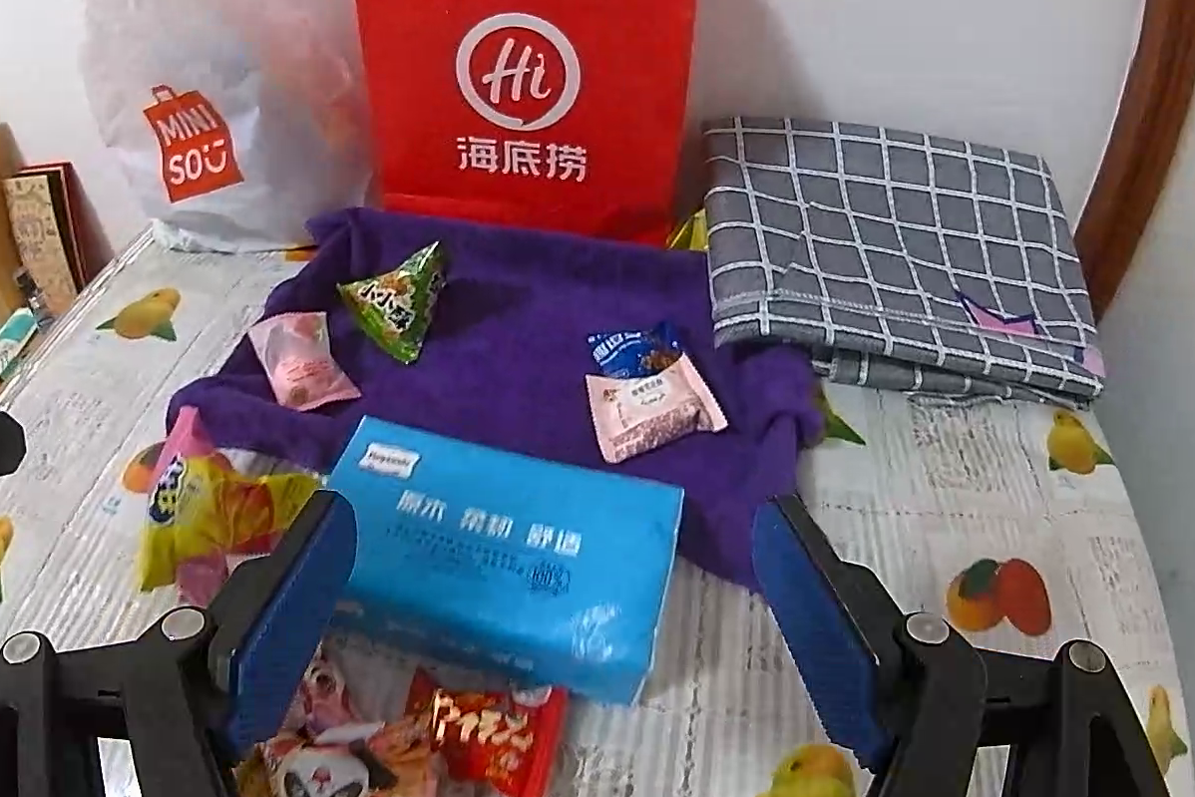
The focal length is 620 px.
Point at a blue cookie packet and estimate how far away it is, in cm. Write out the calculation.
Pixel: (627, 354)
Opposite edges: (593, 360), (679, 345)
Apparent size = √((679 − 593)² + (360 − 345)²) = 87 px
Physical size ≈ 5.8 cm
Depth = focal length × physical size ÷ apparent size = 620 × 5.8 ÷ 87 = 41.3 cm
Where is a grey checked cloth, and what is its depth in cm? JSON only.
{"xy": [921, 264], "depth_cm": 40.3}
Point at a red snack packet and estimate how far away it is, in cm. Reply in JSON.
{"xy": [494, 737], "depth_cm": 20.4}
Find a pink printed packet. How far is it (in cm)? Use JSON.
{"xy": [305, 376], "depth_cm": 34.4}
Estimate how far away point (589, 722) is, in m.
0.231
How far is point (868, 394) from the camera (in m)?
0.375
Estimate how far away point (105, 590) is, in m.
0.253
